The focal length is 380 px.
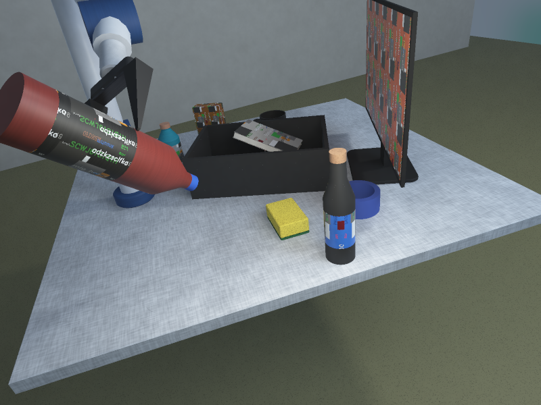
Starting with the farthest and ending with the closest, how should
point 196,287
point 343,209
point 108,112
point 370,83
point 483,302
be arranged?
point 483,302, point 370,83, point 108,112, point 196,287, point 343,209

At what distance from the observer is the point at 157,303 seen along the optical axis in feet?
2.34

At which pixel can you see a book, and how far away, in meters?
[266, 137], 1.080 meters

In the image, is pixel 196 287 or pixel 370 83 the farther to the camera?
pixel 370 83

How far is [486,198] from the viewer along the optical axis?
2.910 feet

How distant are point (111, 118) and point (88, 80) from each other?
0.44m

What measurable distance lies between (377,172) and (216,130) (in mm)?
512

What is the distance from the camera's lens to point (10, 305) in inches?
67.06

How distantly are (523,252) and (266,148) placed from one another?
1281 millimetres

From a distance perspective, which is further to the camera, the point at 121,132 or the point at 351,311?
the point at 351,311

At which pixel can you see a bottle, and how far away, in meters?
(86, 138), 0.489 meters

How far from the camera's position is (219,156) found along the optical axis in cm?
97.4

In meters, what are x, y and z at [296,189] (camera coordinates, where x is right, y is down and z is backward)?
(0.069, -0.035, -1.005)

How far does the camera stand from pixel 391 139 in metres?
0.88

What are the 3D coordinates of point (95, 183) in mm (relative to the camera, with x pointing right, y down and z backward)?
(-560, -62, -1212)

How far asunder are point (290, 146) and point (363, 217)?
1.052ft

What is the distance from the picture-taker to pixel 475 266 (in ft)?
5.16

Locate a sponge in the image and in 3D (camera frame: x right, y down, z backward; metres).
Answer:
(287, 219), at (0.038, 0.037, -0.838)

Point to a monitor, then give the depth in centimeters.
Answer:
(388, 94), 88.1 centimeters

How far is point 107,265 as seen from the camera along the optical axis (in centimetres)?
83.3

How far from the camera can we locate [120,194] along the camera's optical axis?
1047mm
